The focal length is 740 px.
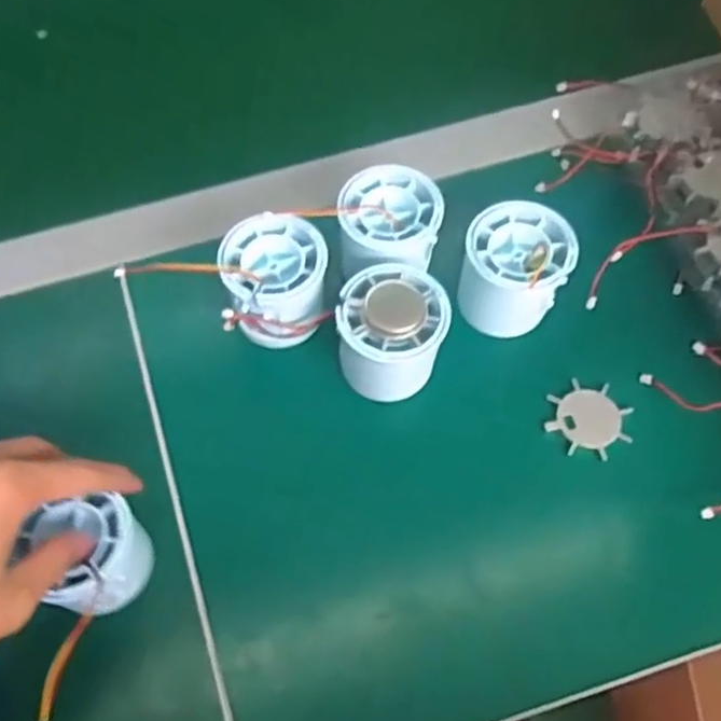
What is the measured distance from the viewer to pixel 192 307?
451 mm

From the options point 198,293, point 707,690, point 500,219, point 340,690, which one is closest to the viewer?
point 500,219

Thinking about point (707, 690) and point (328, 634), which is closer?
point (328, 634)

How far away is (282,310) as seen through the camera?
385 mm

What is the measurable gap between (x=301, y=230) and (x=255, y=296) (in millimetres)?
47

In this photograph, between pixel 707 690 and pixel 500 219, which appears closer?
pixel 500 219

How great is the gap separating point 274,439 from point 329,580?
10.6 cm

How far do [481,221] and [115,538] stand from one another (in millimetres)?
243

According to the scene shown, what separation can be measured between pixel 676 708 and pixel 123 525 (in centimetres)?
69.9

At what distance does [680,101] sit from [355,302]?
0.779ft

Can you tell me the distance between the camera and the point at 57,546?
0.297 m

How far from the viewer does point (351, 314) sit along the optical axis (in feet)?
1.213

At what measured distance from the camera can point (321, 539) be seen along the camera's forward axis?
50.3cm

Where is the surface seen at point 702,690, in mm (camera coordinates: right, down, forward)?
(336, 325, 739)

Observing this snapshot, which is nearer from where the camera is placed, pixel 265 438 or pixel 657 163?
pixel 657 163

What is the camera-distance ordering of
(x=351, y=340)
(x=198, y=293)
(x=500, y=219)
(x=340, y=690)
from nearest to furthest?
(x=351, y=340)
(x=500, y=219)
(x=198, y=293)
(x=340, y=690)

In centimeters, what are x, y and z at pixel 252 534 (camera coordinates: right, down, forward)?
(-7.2, 11.6, 48.7)

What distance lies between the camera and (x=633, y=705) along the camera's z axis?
911mm

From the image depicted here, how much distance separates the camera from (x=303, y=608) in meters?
0.497

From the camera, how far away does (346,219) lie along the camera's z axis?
1.304 ft

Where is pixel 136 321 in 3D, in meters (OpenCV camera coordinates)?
(-0.132, -0.023, 0.429)

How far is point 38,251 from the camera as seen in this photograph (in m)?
0.461

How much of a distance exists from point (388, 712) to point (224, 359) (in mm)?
265
